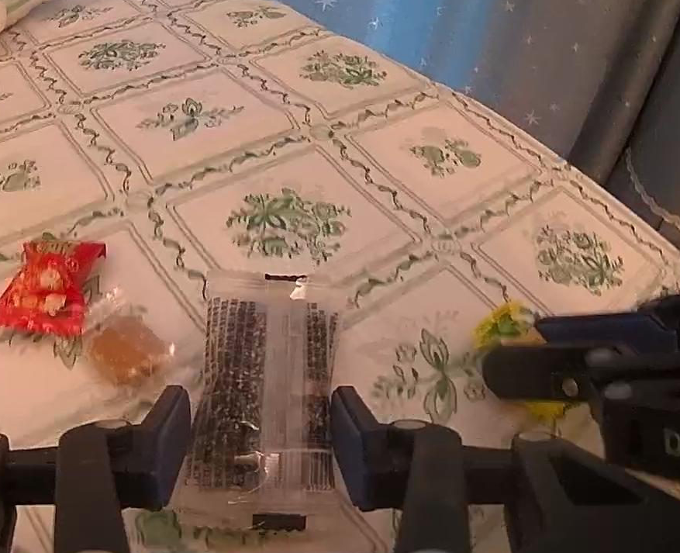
Give me the depth of pixel (543, 289). [centimeters]
24.6

Give me the depth of pixel (364, 441). [centimeters]
11.0

Give me the depth of pixel (641, 124). [centimeters]
109.1

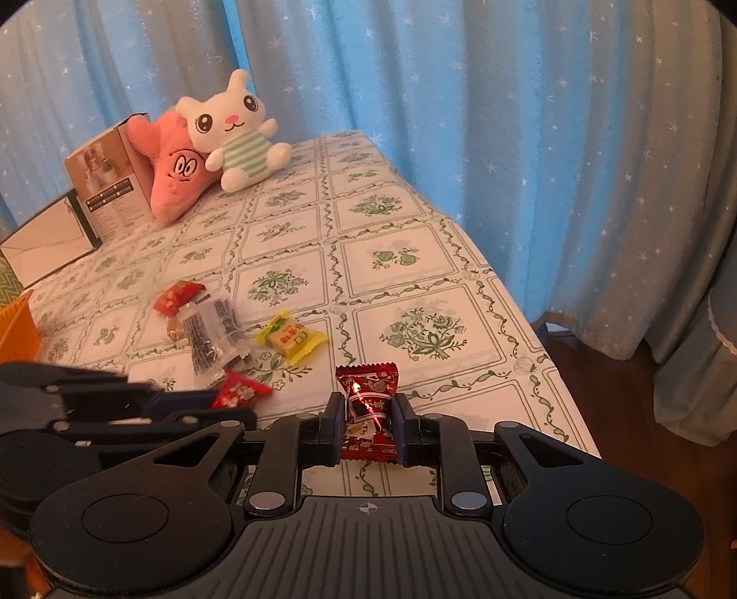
Give me the depth of pixel (351, 444). [centimeters]
12.9

Give me the depth of pixel (330, 474). [centimeters]
16.7

Give me the depth of pixel (406, 330). [centimeters]
22.7

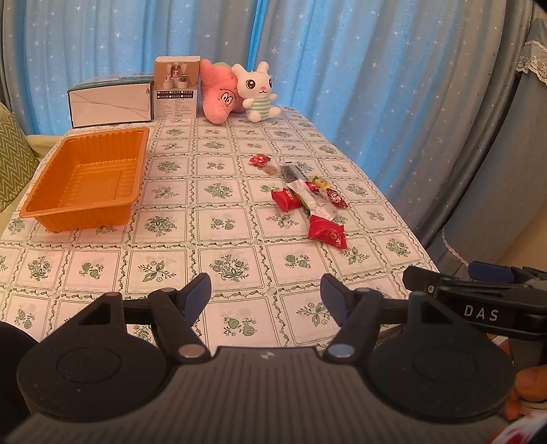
Give me the depth of pixel (261, 208). [centimeters]
45.6

Give me the depth of pixel (237, 128). [centimeters]
70.2

Give me the depth of pixel (227, 102). [centimeters]
71.3

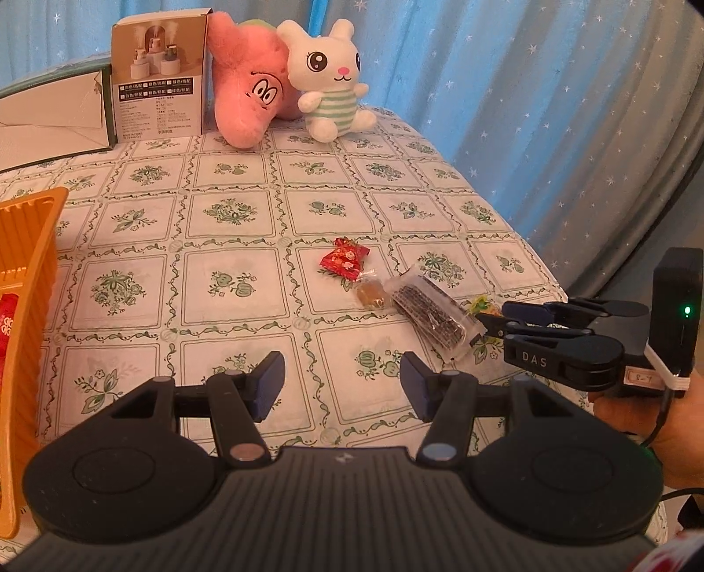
Give me the depth of pixel (222, 246). [centimeters]
27.9

Give me the depth of pixel (400, 304). [centimeters]
27.9

Give me the depth of pixel (150, 166). [centimeters]
34.2

